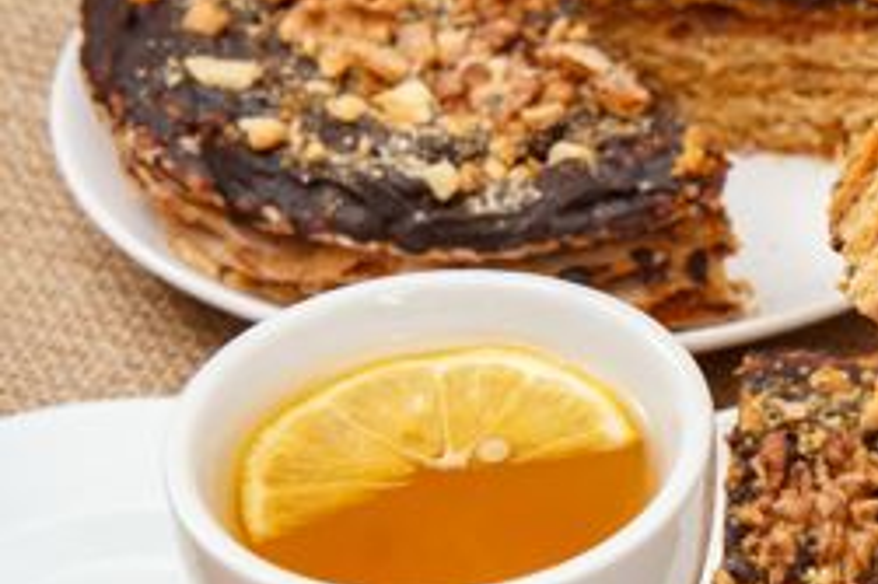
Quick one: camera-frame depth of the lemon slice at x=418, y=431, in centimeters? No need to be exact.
59
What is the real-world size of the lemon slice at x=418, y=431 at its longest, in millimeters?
61
